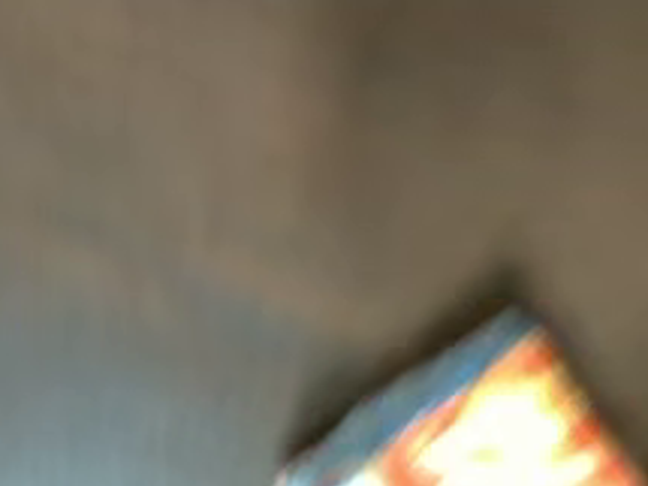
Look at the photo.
Depth reading at pixel (622,137)?
(A) 18 cm
(B) 26 cm
(C) 13 cm
(D) 9 cm
Answer: B
Checking: how far is pixel (450,104) from my camera right now?
(A) 13 cm
(B) 26 cm
Answer: B
Report the depth value at pixel (598,327).
(A) 236 cm
(B) 54 cm
(C) 113 cm
(D) 26 cm
Answer: D
Roughly how far is pixel (622,137) from pixel (305,22) in the actual scene?
(A) 9 cm
(B) 42 cm
(C) 19 cm
Answer: A
How far does pixel (305,22) lie from the point of view of this shot?
(A) 26 cm
(B) 76 cm
(C) 44 cm
(D) 130 cm
Answer: A
At what distance from the camera does pixel (324,164) appear?
(A) 51 cm
(B) 26 cm
(C) 100 cm
(D) 196 cm
Answer: B
